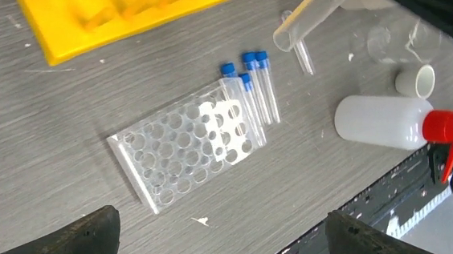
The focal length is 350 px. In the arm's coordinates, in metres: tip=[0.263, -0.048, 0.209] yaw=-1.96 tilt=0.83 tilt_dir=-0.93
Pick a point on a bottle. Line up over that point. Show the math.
Bottle: pixel (381, 120)
Going straight down, the gripper lands at: (120, 156)
Gap right in the image ~ 0.276 m
Gap up in the image ~ 0.028 m
Image right, in the arm's axes = (cos(yaw), sin(yaw)) = (cos(-1.96), sin(-1.96)) = (-0.379, -0.925)
Image up, in the arm's axes = (-sin(yaw), cos(yaw)) = (0.925, -0.379)
Move = gap right * image right + gap up * image up = 0.276 * (-0.379, -0.925) + 0.028 * (0.925, -0.379) = (-0.079, -0.266) m
Goal = tip + move = (0.263, -0.048) + (-0.079, -0.266) = (0.184, -0.314) m
Distance to move = sqrt((-0.079)**2 + (-0.266)**2) = 0.277 m
Already lined up (within 0.02 m)? 0.277 >= 0.02, so no
